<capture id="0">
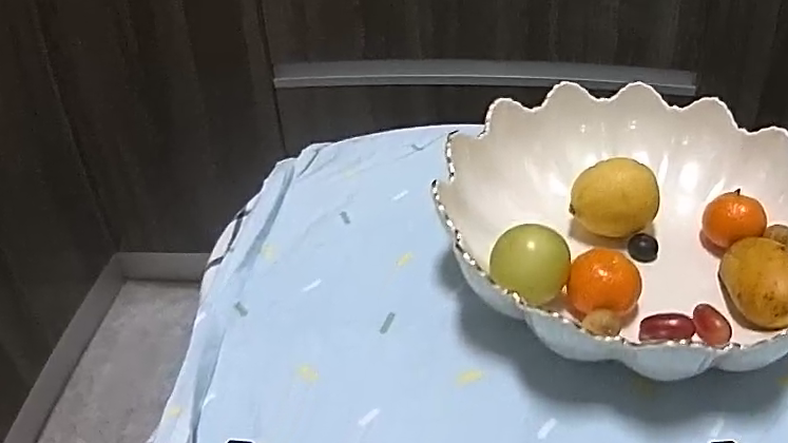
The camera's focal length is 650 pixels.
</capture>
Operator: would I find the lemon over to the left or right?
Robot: right
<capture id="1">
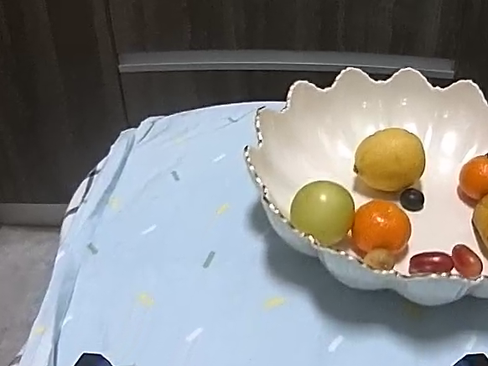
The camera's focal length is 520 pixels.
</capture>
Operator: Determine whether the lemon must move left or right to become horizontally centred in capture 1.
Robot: left
